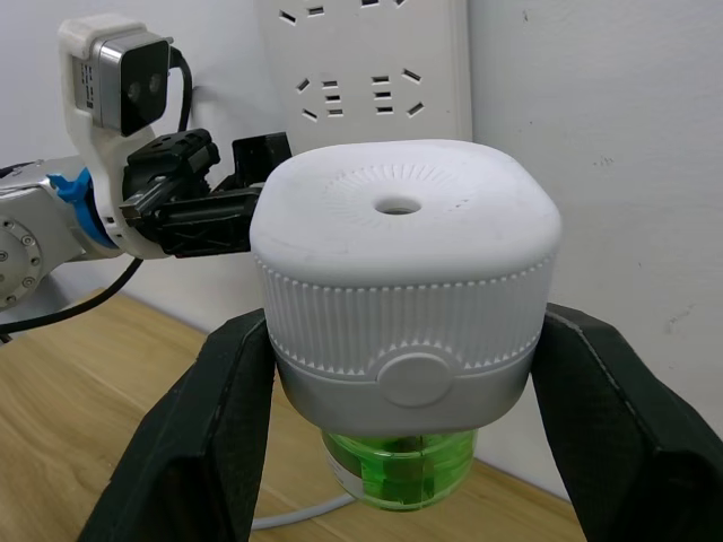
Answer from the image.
### Tell me which of the surface at (253,498) and the surface at (670,186) sits nearer to the lens.
The surface at (253,498).

### Find out if the surface at (131,41) is farther than 12 cm from the camera
(yes/no)
Yes.

### Need to know the nearer one: the surface at (234,519) or the surface at (89,446).
The surface at (234,519).

### What's the range from the camera to the surface at (153,324) (centimeters)?
Roughly 53 cm.

### Depth estimate for the surface at (77,504), please. (Unit: centimeters)
Roughly 35 cm.

### How distant is the surface at (89,446) from the surface at (253,498) (centimeters)?
Roughly 41 cm.

